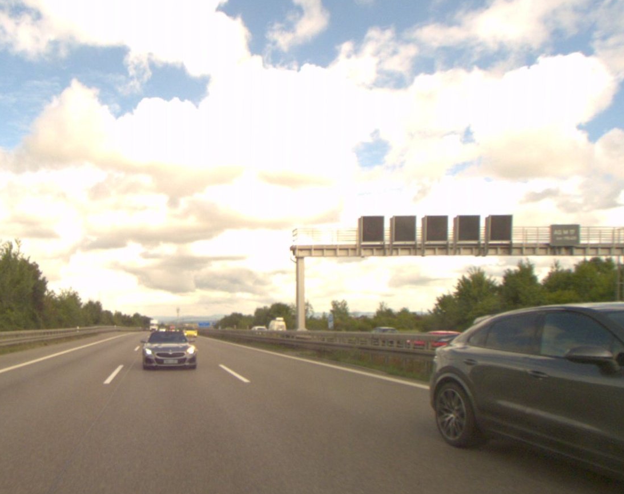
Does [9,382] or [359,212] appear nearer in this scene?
[9,382]

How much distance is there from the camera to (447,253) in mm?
35249

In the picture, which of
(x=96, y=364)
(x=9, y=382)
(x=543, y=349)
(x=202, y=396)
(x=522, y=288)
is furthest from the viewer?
(x=522, y=288)

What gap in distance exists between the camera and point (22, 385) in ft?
40.1

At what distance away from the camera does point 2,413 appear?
822cm

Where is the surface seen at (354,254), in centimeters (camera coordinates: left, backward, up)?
(-210, -3358, -51)

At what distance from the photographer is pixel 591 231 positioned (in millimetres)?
37320

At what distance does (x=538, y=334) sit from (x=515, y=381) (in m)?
1.99

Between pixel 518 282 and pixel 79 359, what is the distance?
147 feet

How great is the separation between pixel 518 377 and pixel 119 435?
5135 mm

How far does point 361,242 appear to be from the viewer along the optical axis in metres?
33.5

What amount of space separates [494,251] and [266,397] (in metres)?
27.4

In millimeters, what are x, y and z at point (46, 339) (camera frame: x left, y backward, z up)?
(20182, -35790, -6702)

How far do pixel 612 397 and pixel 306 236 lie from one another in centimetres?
2799

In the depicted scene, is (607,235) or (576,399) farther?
(607,235)

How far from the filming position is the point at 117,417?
8.39 metres

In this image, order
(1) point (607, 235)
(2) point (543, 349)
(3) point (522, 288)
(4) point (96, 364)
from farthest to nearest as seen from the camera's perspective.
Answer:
(3) point (522, 288) → (1) point (607, 235) → (4) point (96, 364) → (2) point (543, 349)

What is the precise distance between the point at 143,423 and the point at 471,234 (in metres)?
29.6

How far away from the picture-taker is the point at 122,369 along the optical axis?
56.5 ft

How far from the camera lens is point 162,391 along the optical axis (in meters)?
12.1

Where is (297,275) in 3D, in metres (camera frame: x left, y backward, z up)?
(1.19, -32.84, -1.70)

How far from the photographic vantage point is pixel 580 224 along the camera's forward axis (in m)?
37.2

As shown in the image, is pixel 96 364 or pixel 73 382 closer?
pixel 73 382
